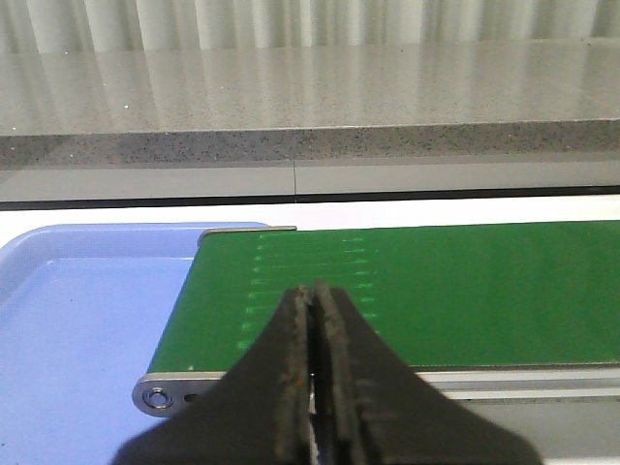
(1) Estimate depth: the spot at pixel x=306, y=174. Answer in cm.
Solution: 56.6 cm
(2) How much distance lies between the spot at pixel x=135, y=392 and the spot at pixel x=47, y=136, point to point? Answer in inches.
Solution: 15.7 in
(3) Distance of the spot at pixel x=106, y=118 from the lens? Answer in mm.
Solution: 593 mm
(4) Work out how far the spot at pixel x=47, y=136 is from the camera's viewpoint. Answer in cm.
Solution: 54.3 cm
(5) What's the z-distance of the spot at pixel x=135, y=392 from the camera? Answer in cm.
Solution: 25.1 cm
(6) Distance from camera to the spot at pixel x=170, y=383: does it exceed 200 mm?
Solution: Yes
